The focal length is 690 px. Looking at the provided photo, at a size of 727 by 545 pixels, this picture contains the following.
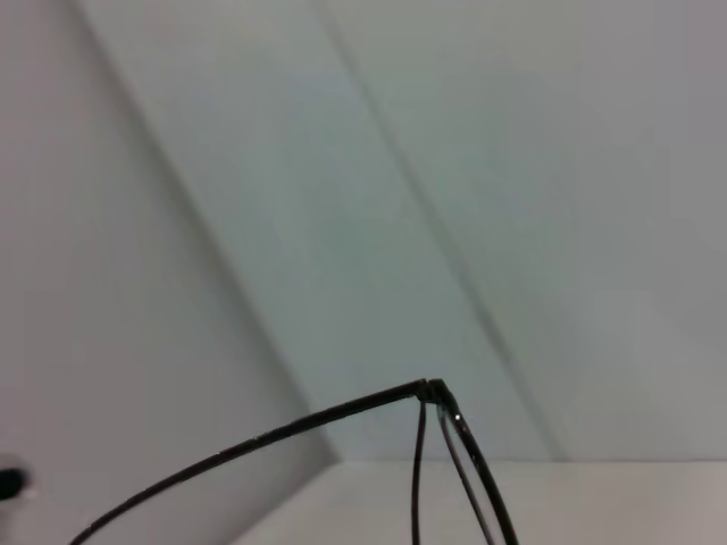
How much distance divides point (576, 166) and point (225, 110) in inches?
16.70

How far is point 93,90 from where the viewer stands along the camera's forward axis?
845mm

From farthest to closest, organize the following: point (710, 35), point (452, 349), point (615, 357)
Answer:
point (452, 349)
point (615, 357)
point (710, 35)

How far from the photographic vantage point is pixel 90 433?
770mm

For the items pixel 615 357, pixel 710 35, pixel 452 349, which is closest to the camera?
pixel 710 35

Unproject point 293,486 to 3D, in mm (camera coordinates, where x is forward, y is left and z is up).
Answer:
(884, 99, -272)

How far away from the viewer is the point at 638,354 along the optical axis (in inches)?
21.00

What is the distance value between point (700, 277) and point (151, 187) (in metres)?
0.64

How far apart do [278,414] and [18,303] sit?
0.33 meters

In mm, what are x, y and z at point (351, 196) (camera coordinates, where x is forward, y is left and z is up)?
(698, 20, 79)

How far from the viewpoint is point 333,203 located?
72.1 centimetres

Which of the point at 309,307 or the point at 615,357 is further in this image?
the point at 309,307

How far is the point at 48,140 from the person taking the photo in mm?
806

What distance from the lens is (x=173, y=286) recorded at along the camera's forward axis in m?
0.85

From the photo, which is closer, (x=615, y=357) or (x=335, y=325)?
(x=615, y=357)

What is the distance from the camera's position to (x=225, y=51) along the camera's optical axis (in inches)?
28.67

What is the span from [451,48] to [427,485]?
47.3 cm

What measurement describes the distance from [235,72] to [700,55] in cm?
47.1

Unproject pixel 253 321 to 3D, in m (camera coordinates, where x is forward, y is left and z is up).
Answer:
(0.903, 0.154, -0.063)

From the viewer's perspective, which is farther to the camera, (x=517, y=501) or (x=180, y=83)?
(x=180, y=83)

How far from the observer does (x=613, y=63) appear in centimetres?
45.5

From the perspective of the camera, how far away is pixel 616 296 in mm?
529

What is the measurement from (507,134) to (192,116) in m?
0.43
